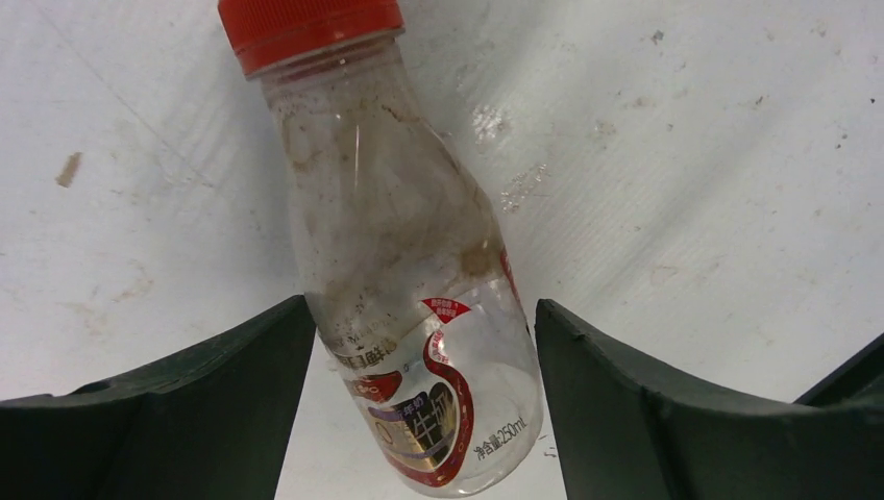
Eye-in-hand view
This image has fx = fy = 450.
Should I tell a person facing the camera to turn to their left from the reddish label at x=446, y=307 to find the red cap at x=277, y=30?

no

If the goal is to get the red cap at x=277, y=30 nearer the photo's vertical midline, should I tap its right or left side?

left

